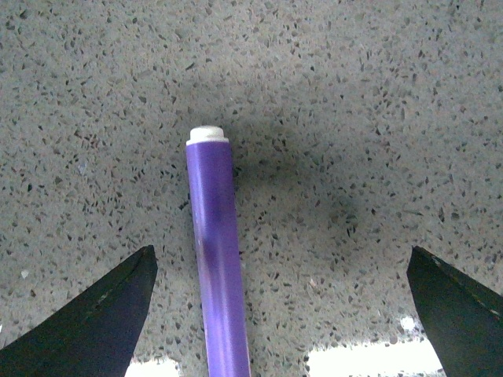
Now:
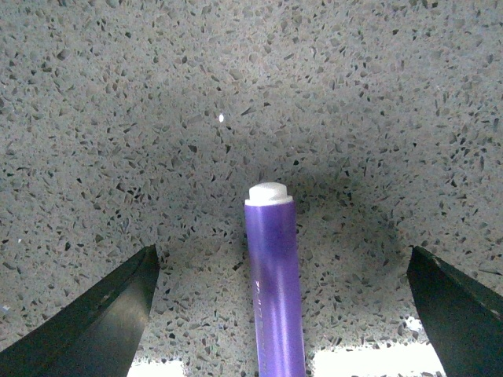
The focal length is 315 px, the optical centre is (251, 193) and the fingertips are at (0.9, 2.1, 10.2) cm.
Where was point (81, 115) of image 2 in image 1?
[42, 69]
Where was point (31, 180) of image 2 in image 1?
out of view
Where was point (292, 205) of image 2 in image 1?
[228, 144]
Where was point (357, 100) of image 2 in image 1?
[290, 56]
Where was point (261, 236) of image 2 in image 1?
[197, 171]
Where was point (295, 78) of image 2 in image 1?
[233, 36]
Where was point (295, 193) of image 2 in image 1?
[234, 139]
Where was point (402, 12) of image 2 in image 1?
out of view
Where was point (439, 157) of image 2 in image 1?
[364, 108]
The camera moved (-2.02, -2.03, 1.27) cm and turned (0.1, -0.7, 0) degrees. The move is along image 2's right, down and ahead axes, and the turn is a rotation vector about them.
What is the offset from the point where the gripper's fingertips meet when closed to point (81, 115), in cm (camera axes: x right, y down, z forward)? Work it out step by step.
Match in image 1: (42, 69)
Lens distortion: small
With the camera's turn undone = (42, 69) rotated by (-0.1, 0.7, 0) degrees = (48, 71)
Parallax in y = 71 - 115 = -44 px
Pixels from centre = 71 - 193 = -122 px
Depth = (focal length * move down - pixels from centre * move ahead) / parallax = (315 * (-2.03) - (-122) * 1.27) / (-44) = (-639.45 - (-154.94)) / (-44) = -484.51 / (-44) = 11.0 cm
Right of the camera = (x - centre x) * depth / focal length = (81 - 251) * 11.0 / 315 = -5.9 cm
Down from the camera = (y - centre y) * depth / focal length = (115 - 193) * 11.0 / 315 = -2.7 cm
From the fingertips = (right, down, depth) - fingertips = (-5.9, -2.7, 11.0) - (0.9, 2.1, 10.2) = (-6.8, -4.8, 0.8) cm
Is that point where the fingertips would close? no
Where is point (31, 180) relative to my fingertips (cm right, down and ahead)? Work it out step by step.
Match in image 1: out of view, so can't triangulate
Depth by eye ~ 10.7 cm
Right of the camera = (x - centre x) * depth / focal length = (31 - 251) * 10.7 / 315 = -7.5 cm
Down from the camera = (y - centre y) * depth / focal length = (180 - 193) * 10.7 / 315 = -0.4 cm
From the fingertips = (right, down, depth) - fingertips = (-7.5, -0.4, 10.7) - (0.9, 2.1, 10.2) = (-8.4, -2.5, 0.5) cm
Is that point where the fingertips would close? no
